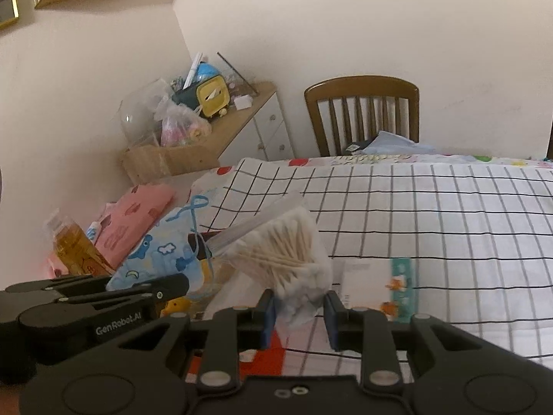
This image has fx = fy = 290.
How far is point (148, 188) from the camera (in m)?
0.64
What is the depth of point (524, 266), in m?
0.29
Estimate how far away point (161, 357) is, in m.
0.06
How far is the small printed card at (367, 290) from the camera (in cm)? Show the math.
Physical size ≈ 8.4 cm
Edges: (341, 290), (414, 290)
Size in pixels = 414 - 341 = 73 px
Distance from the camera = focal length * physical size / size in pixels = 290 * 8.4 / 73 = 33.4 cm
